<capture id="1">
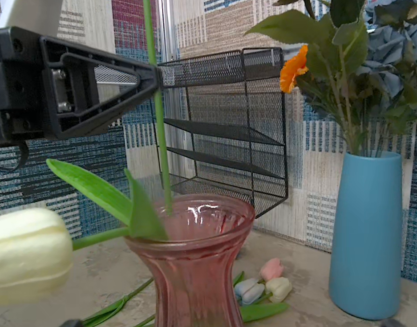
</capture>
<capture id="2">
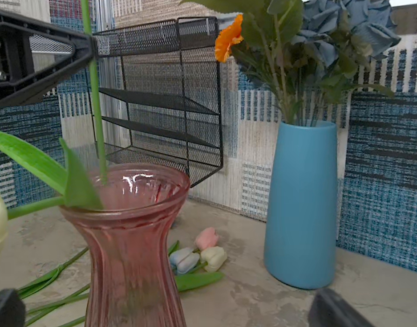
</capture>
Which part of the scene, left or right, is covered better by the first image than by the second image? left
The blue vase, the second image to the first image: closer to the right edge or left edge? right edge
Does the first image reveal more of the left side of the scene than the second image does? yes
